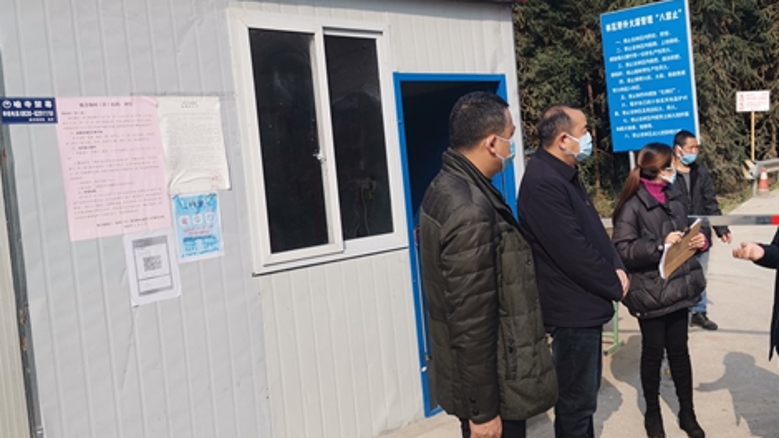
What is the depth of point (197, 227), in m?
3.684
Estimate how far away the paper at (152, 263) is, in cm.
352.7
